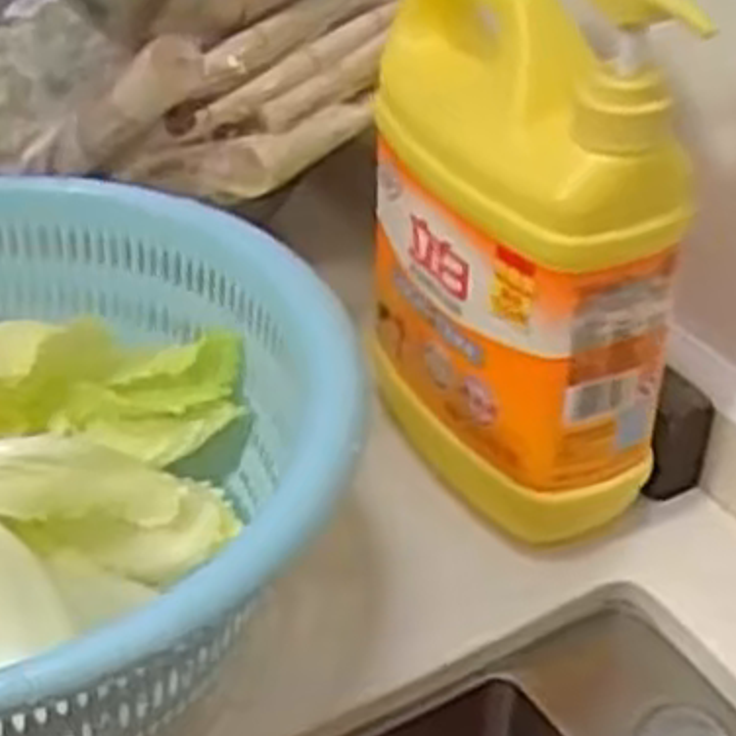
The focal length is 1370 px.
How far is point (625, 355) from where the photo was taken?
1.726 feet

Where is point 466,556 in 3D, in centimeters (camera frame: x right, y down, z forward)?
(4.3, 8.2, 60.0)

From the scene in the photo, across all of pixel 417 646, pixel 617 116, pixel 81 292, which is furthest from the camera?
pixel 81 292

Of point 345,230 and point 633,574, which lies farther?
point 345,230

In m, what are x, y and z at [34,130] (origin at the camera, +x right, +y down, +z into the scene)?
(-0.171, -0.122, 0.692)

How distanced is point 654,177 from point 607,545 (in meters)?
0.183

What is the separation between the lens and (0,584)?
1.635ft

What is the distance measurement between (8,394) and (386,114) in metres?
0.198

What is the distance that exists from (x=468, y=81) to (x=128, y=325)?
177mm

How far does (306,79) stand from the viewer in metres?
0.633

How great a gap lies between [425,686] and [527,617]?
57 millimetres

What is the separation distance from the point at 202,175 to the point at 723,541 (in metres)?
0.281

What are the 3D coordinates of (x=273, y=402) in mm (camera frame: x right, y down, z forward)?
(-39, 14, 561)

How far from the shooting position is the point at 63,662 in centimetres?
37.3

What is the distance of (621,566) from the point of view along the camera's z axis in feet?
1.939

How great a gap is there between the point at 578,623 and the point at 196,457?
0.573ft

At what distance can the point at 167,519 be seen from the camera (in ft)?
1.790

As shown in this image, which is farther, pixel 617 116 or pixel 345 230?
pixel 345 230

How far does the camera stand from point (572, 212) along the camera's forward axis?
48.0cm

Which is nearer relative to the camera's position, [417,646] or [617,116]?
[617,116]

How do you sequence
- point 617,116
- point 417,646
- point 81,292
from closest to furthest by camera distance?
point 617,116, point 417,646, point 81,292

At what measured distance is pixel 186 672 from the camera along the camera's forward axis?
440mm

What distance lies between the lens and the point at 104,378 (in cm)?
55.7
